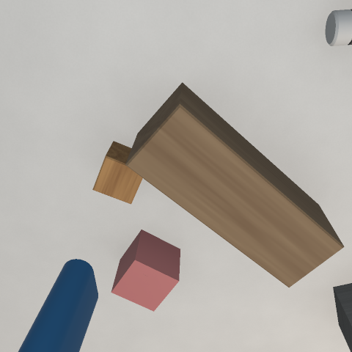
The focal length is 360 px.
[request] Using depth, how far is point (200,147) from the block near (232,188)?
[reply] Estimated: 2.5 cm.
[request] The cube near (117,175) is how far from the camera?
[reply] About 18.6 cm.
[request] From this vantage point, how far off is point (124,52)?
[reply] Somewhere near 17.9 cm.
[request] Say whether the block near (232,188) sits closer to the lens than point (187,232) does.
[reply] yep
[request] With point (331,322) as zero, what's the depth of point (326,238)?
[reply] Just about -8.6 cm.
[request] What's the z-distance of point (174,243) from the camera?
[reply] Close to 23.2 cm.
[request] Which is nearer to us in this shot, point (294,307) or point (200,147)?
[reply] Closer: point (200,147)
